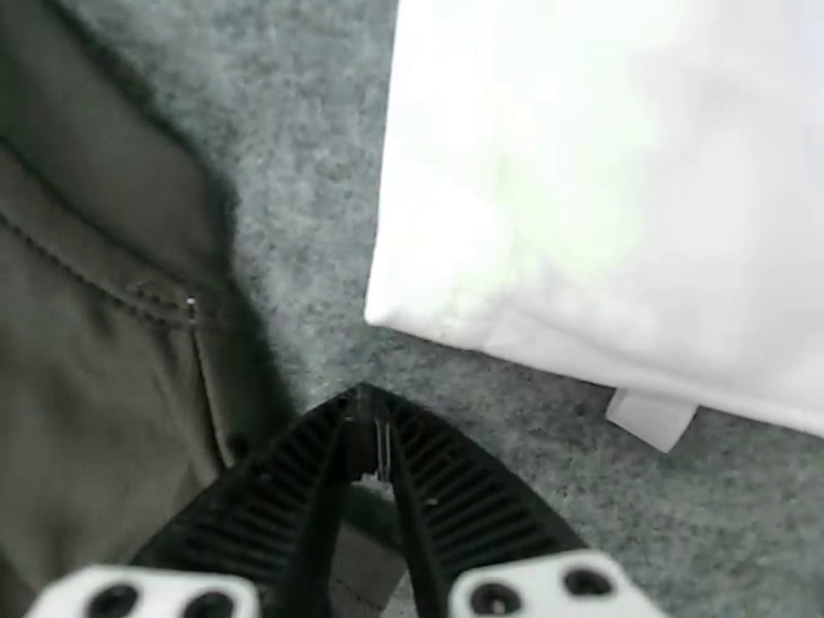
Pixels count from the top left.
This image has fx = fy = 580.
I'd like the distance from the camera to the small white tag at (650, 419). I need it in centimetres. Depth: 11.4 cm.
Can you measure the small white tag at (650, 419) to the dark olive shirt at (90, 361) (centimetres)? Around 10.3 cm, point to point.
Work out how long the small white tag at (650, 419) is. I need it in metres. around 0.016 m
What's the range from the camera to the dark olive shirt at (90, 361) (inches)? Depth: 4.0 in.
